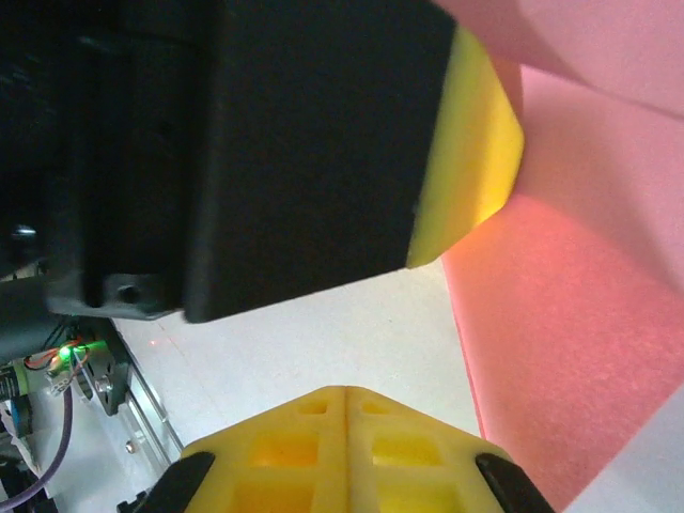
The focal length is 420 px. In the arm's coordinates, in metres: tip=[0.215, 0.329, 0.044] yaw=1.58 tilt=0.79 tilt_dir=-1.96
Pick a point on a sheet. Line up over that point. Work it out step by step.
Sheet: pixel (577, 320)
Spot straight below the gripper: (423, 361)
Offset right in the image ≈ 0.036 m
Offset up in the image ≈ 0.021 m
Image right, in the arm's axes = (cos(yaw), sin(yaw)) = (cos(1.58), sin(1.58)) = (-0.009, 1.000)
Image up, in the arm's axes = (-sin(yaw), cos(yaw)) = (-1.000, -0.009)
Move = offset right × image right + offset up × image up = 0.036 × (-0.009, 1.000) + 0.021 × (-1.000, -0.009) = (-0.021, 0.036) m
Goal = tip + move = (0.215, 0.329) + (-0.021, 0.036) = (0.194, 0.365) m
Length of the move = √((-0.021)² + 0.036²) = 0.042 m
Lined up to begin with (within 0.02 m)? 0.042 ≥ 0.02, so no
